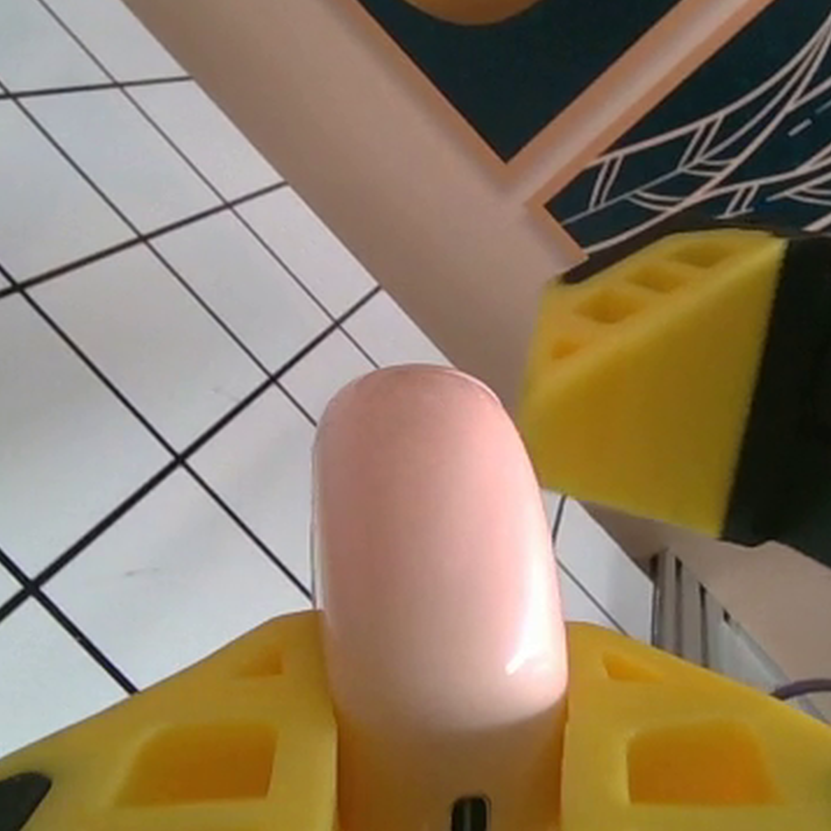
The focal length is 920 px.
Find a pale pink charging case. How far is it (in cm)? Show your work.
Location: (436, 611)
Opposite edges: (324, 639), (562, 612)
Size in pixels = sqrt((562 - 324)^2 + (639 - 612)^2) = 240 px
True size ≈ 1.9 cm
Depth = focal length * true size / size in pixels = 920 * 1.9 / 240 = 7.3 cm
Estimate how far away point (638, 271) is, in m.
0.16
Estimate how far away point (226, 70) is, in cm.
72.2
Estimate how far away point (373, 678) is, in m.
0.07
